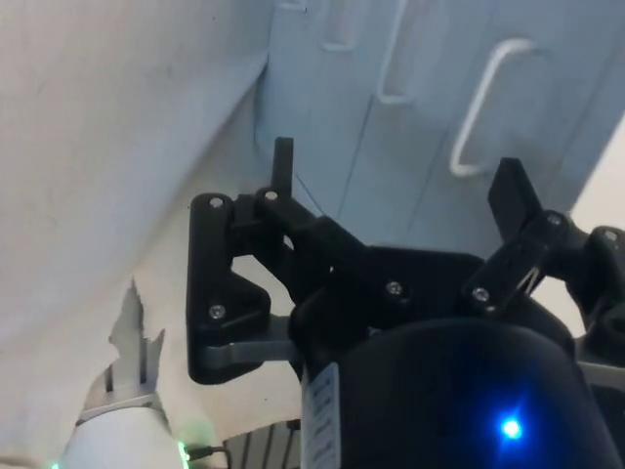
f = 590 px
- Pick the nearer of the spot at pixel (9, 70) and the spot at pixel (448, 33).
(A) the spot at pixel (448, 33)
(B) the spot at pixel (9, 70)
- A
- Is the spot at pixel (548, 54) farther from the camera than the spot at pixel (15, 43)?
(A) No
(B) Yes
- A
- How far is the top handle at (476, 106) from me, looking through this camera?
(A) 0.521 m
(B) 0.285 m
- B
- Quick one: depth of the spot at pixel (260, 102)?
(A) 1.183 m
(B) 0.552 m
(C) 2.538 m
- B
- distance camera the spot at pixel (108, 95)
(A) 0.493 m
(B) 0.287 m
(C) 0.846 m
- A
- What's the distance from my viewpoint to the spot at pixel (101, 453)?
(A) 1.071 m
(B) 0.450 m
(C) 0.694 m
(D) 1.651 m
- C
